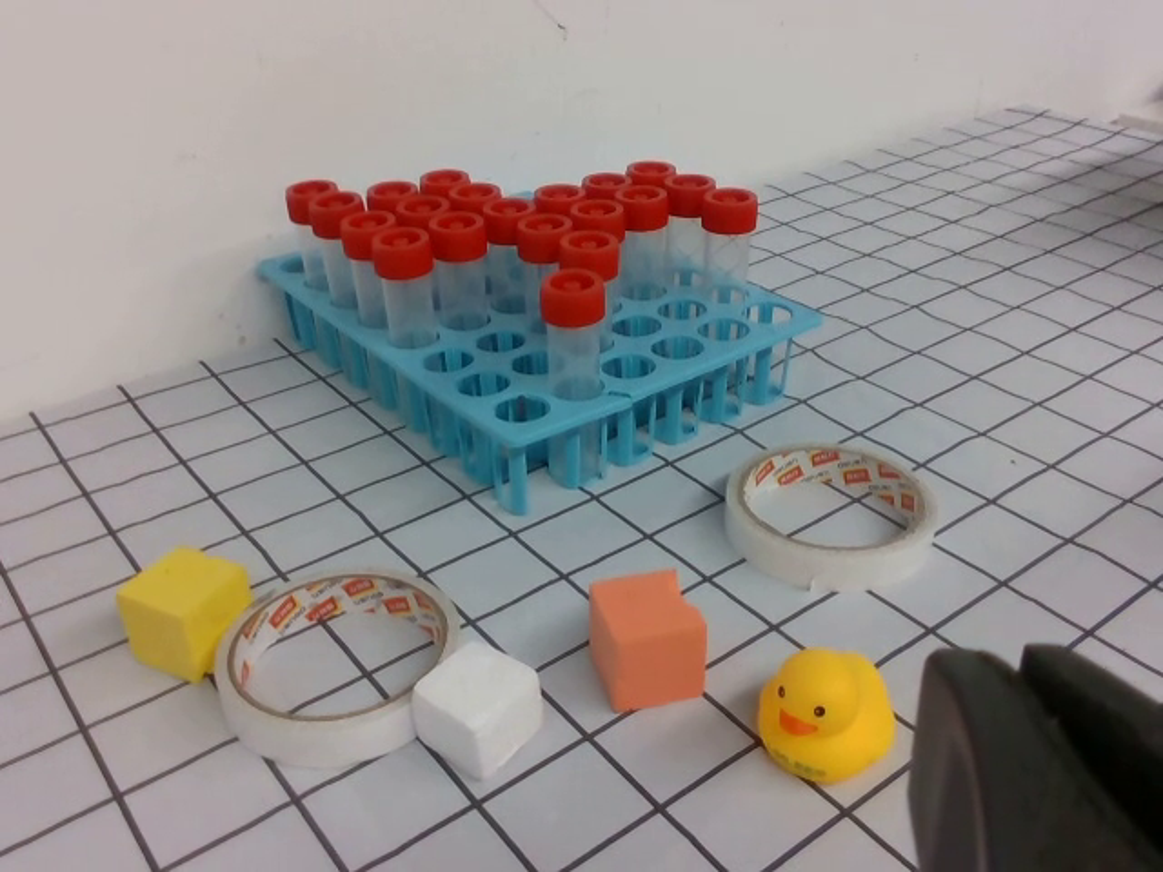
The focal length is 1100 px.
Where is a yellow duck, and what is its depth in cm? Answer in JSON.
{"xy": [825, 709], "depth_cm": 37.2}
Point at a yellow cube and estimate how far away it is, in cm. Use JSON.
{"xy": [178, 604], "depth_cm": 42.3}
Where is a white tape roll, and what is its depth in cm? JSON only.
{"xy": [822, 567], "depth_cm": 47.6}
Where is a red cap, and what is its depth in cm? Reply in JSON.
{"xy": [729, 208], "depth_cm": 59.9}
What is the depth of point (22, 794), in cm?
39.1
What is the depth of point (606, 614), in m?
0.411
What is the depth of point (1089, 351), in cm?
67.5
